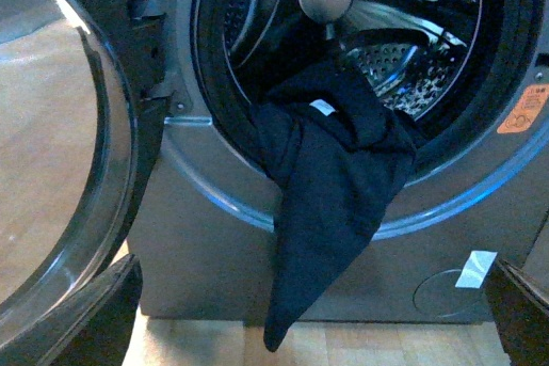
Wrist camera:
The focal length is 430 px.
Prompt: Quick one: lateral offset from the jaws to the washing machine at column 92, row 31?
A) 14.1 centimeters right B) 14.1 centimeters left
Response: B)

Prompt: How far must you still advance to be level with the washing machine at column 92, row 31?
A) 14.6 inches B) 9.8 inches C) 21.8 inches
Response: B)

